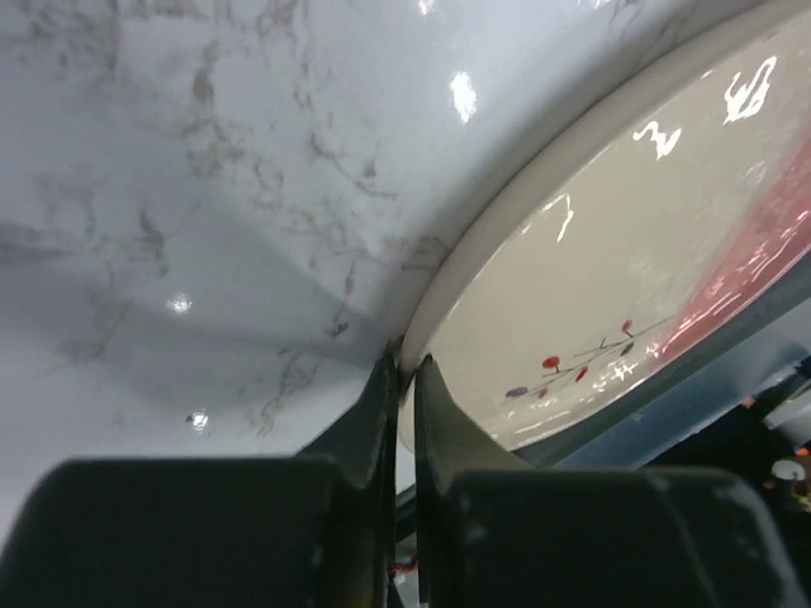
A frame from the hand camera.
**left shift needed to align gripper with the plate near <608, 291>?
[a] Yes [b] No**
b

